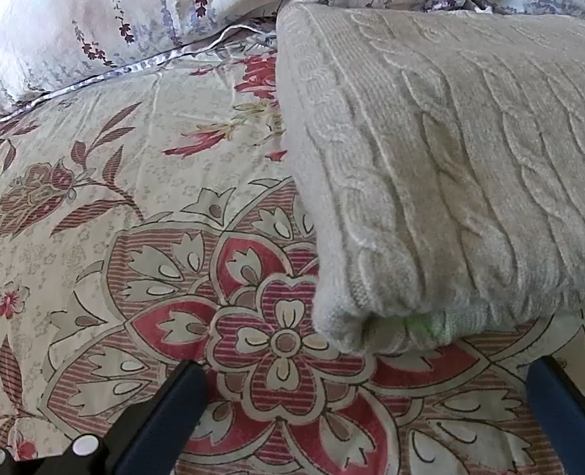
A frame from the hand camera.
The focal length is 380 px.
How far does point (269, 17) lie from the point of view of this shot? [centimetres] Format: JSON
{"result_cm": 28.0}

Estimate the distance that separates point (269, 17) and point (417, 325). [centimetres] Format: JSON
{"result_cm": 28.3}

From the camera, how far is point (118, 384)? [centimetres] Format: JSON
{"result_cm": 11.7}

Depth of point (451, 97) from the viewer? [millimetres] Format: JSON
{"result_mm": 98}

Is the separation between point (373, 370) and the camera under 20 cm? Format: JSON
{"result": true}

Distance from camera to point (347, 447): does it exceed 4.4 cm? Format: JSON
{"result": true}

